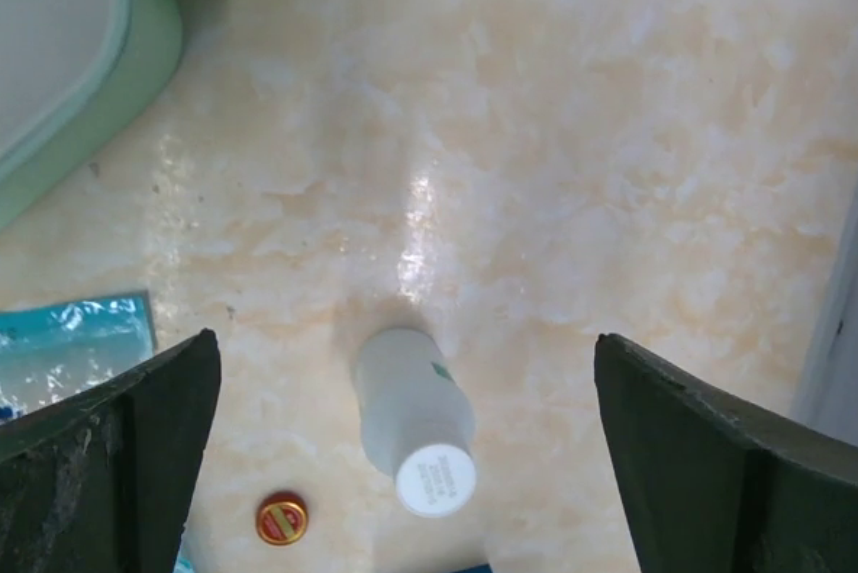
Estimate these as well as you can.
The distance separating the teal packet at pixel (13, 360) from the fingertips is 220 millimeters.
